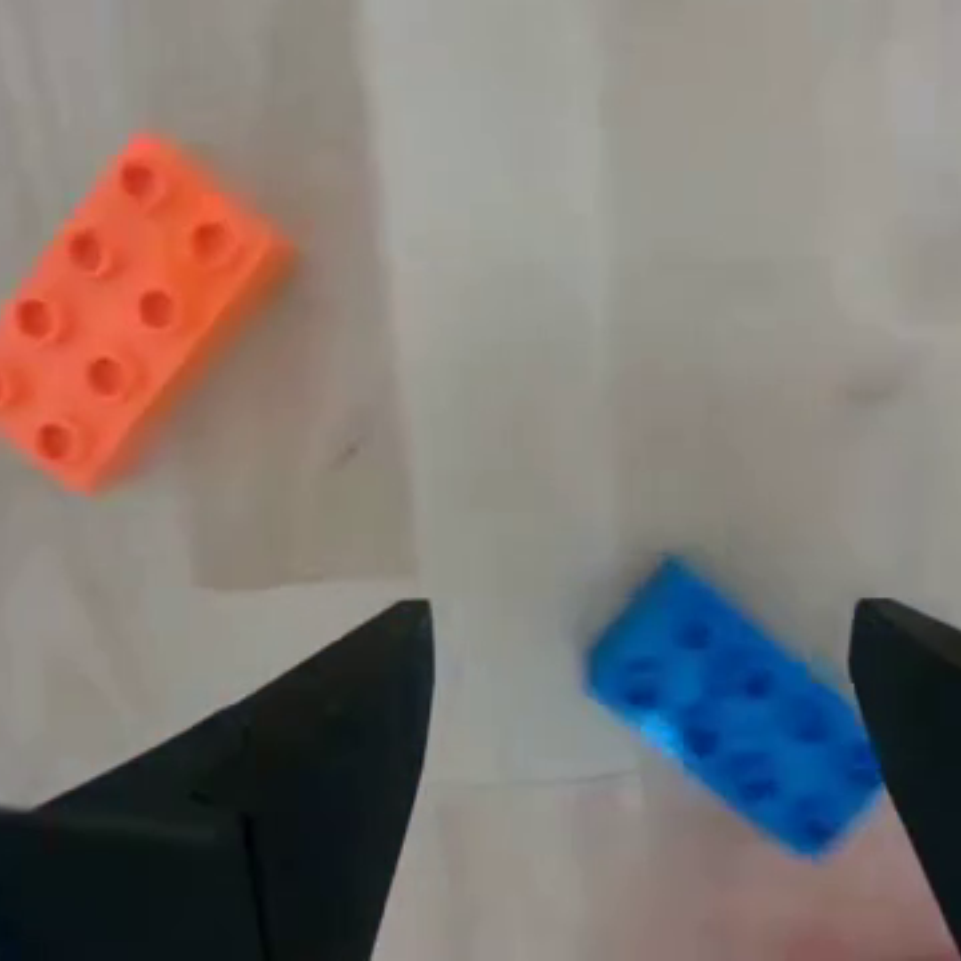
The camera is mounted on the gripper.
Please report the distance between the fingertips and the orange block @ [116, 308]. 0.120 m
